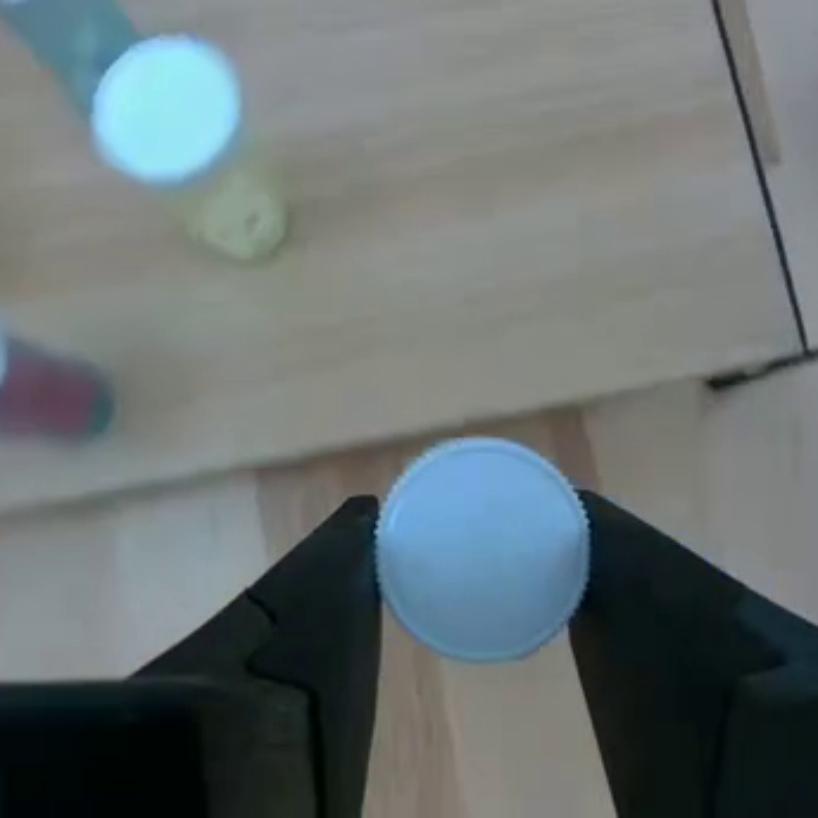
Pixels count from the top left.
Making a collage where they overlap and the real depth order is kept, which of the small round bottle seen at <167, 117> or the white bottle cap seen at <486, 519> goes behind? the small round bottle
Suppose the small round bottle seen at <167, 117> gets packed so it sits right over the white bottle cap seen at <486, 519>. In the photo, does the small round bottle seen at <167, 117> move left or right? right
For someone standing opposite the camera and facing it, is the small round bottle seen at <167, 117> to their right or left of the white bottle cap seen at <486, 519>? right
